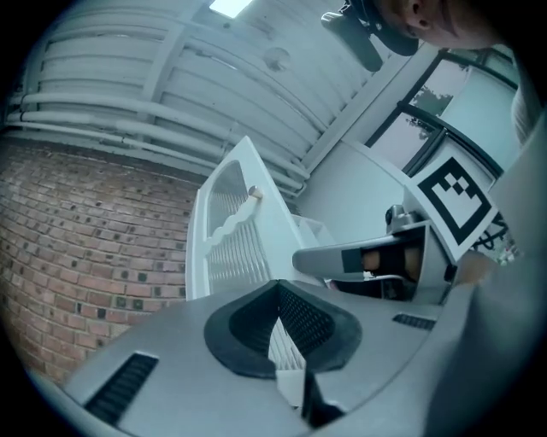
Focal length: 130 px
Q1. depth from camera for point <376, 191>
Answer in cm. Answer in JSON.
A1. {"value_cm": 103.8}

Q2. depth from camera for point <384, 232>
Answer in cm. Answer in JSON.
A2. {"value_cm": 94.7}

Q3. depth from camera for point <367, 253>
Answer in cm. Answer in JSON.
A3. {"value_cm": 9.1}

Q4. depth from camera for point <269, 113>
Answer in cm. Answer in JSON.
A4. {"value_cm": 113.7}

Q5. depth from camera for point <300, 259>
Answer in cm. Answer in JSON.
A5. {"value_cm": 13.3}

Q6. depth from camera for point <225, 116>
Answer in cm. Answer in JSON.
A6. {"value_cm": 102.5}

